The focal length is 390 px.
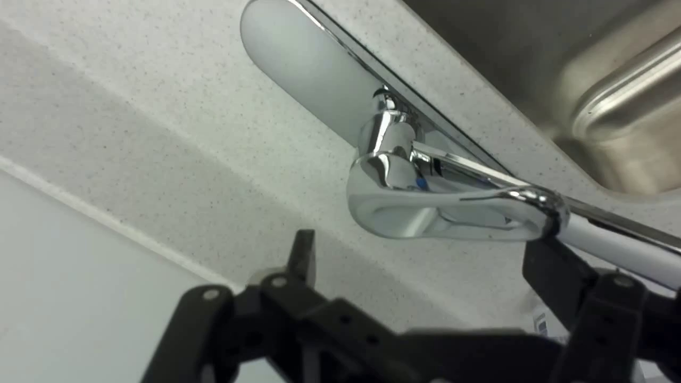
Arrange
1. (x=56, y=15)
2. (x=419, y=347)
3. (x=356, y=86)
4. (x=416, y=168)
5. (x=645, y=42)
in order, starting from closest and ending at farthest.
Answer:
1. (x=419, y=347)
2. (x=416, y=168)
3. (x=356, y=86)
4. (x=56, y=15)
5. (x=645, y=42)

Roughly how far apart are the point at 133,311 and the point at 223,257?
0.071 meters

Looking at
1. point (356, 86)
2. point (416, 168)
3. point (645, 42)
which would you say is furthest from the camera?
point (645, 42)

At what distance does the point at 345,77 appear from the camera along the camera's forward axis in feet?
0.860

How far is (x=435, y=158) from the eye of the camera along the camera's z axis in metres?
0.241

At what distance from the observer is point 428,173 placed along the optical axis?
0.805 ft

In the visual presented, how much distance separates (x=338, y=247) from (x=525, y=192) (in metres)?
0.262

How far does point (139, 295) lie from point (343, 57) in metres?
0.214

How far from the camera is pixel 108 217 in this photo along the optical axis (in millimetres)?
274

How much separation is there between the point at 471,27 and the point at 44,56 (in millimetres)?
364

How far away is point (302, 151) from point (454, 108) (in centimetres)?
12.8

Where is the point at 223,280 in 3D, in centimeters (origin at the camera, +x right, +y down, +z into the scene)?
(-9.2, 6.8, 30.1)

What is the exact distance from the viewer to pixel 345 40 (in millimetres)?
251

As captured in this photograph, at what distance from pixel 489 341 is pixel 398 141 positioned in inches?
6.85

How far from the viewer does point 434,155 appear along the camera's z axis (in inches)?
9.49

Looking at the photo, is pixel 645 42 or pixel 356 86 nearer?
pixel 356 86

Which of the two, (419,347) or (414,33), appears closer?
(419,347)

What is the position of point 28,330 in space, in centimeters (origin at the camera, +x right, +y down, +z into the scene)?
(-18.6, 8.2, 23.2)

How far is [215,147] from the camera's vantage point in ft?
1.146

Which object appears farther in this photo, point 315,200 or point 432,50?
point 315,200

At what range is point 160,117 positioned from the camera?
336 millimetres

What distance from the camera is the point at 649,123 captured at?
353 mm

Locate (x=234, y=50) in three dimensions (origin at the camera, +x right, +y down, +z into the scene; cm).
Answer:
(-7.7, -10.2, 28.0)
